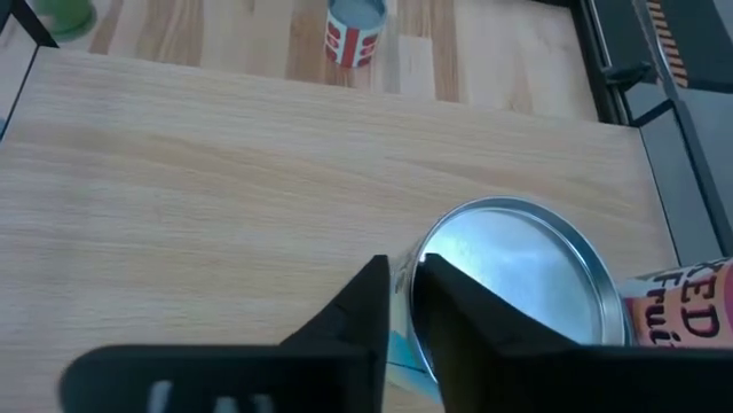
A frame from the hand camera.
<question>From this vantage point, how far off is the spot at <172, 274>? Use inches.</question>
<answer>6.9 inches</answer>
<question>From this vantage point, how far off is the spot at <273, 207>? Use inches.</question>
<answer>7.6 inches</answer>
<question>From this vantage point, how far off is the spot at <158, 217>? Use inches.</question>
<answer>7.2 inches</answer>
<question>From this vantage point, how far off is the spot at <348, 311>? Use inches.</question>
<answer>2.7 inches</answer>
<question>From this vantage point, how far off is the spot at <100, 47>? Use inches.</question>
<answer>14.0 inches</answer>
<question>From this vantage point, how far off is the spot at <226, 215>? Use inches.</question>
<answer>7.4 inches</answer>
